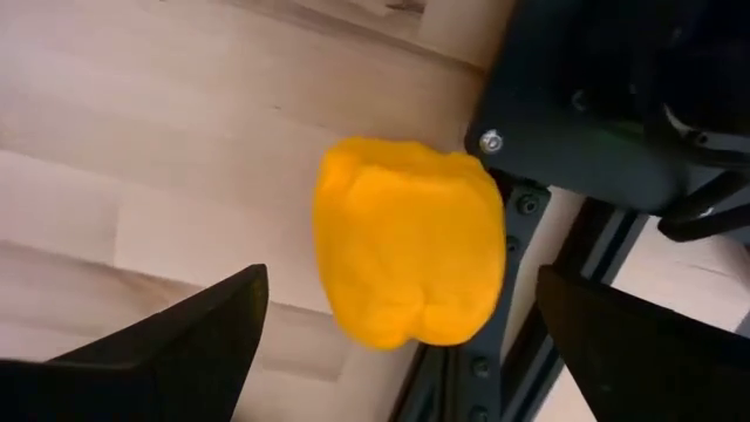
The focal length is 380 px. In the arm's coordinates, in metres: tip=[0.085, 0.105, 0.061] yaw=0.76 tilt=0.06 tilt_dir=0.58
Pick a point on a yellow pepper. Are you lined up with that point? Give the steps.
Yellow pepper: at (409, 239)
Spot straight below the gripper: (401, 255)
Offset right in the image: about 0.003 m
Offset up in the image: about 0.004 m
Image right, in the arm's axes = (cos(yaw), sin(yaw)) = (cos(0.76), sin(0.76)) = (0.725, 0.689)
Image up, in the arm's axes = (-sin(yaw), cos(yaw)) = (-0.689, 0.725)
Move = offset right * image right + offset up * image up = 0.003 * (0.725, 0.689) + 0.004 * (-0.689, 0.725) = (-0.001, 0.005) m
Goal = tip + move = (0.085, 0.105) + (-0.001, 0.005) = (0.084, 0.110) m
Length of the move = sqrt((-0.001)^2 + 0.005^2) = 0.005 m
Lined up (within 0.02 m)? 0.005 < 0.02, so yes
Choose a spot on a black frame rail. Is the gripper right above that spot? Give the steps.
Black frame rail: at (608, 242)
Spot straight below the gripper: (401, 255)
Offset right in the image: about 0.109 m
Offset up in the image: about -0.022 m (measured in the arm's xy plane; from this camera angle, the point appears above the landing spot)
Image right, in the arm's axes = (cos(yaw), sin(yaw)) = (cos(0.76), sin(0.76)) = (0.725, 0.689)
Image up, in the arm's axes = (-sin(yaw), cos(yaw)) = (-0.689, 0.725)
Move = offset right * image right + offset up * image up = 0.109 * (0.725, 0.689) + (-0.022) * (-0.689, 0.725) = (0.094, 0.059) m
Goal = tip + move = (0.085, 0.105) + (0.094, 0.059) = (0.179, 0.164) m
Length of the move = sqrt(0.094^2 + 0.059^2) = 0.111 m
Lined up (within 0.02 m)? 0.111 >= 0.02, so no
